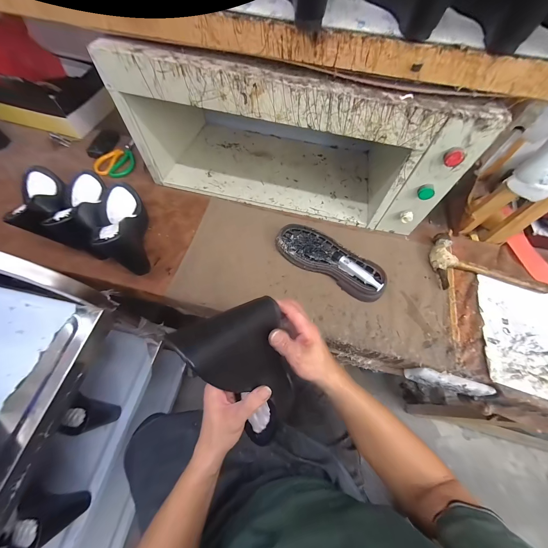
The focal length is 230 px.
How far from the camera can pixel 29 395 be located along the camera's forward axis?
1.178 feet

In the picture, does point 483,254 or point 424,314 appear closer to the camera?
point 424,314

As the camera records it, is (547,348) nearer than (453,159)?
No

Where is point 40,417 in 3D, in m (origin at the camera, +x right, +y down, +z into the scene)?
(-0.352, 0.217, 0.347)

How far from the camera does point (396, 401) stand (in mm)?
997

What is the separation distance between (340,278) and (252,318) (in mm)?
258

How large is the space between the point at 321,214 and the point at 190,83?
0.371 m

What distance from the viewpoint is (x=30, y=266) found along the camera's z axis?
0.333 meters

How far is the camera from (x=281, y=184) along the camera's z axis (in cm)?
63.4

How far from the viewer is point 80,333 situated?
402 millimetres

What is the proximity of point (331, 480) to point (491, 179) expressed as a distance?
852 mm

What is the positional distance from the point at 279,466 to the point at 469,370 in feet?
1.348

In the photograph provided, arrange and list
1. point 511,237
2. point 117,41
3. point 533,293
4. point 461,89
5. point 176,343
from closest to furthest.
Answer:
point 176,343, point 461,89, point 117,41, point 533,293, point 511,237

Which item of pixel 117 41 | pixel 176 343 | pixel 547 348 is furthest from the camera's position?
pixel 547 348

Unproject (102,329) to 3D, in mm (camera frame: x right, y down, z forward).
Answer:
(-314, 101, 422)

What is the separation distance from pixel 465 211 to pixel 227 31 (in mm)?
603

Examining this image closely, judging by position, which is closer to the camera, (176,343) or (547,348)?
(176,343)

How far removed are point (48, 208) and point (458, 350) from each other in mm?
836

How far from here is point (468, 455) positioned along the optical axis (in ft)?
2.978

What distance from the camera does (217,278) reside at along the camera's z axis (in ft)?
1.636

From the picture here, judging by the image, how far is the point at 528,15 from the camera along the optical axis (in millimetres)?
272

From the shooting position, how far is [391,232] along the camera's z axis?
22.84 inches

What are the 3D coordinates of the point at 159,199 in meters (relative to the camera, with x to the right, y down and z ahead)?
(-0.294, -0.192, 0.593)
